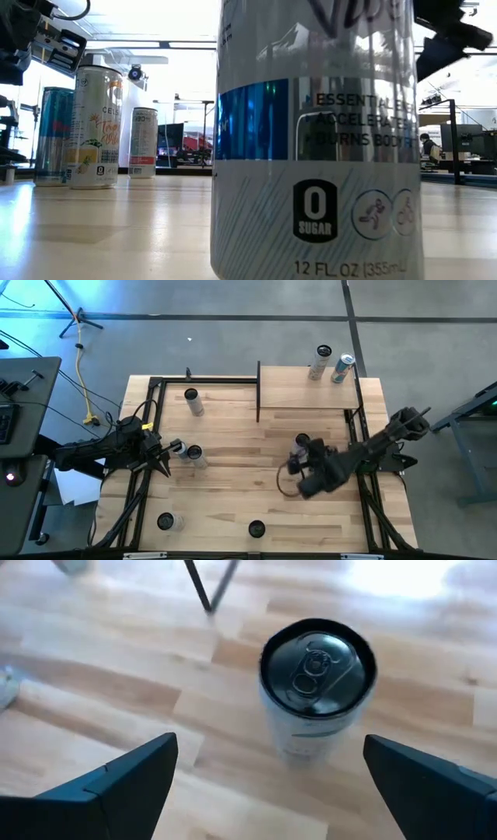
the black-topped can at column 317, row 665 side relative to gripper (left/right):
right
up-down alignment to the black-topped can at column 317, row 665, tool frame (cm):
up by 3
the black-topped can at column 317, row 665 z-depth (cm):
12
